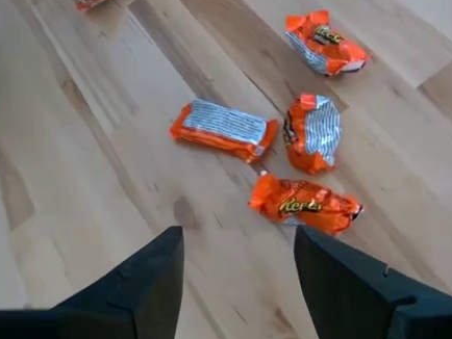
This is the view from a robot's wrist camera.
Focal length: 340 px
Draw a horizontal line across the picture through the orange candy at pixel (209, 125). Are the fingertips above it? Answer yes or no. No.
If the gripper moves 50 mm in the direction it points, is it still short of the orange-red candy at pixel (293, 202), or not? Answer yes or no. yes
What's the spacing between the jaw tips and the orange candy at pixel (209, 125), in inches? Around 7.0 in to the orange candy at pixel (209, 125).
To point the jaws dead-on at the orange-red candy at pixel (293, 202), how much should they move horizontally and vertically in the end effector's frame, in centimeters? The alignment correction needed for the orange-red candy at pixel (293, 202) in the gripper frame is 4.4 cm right and 4.0 cm down.
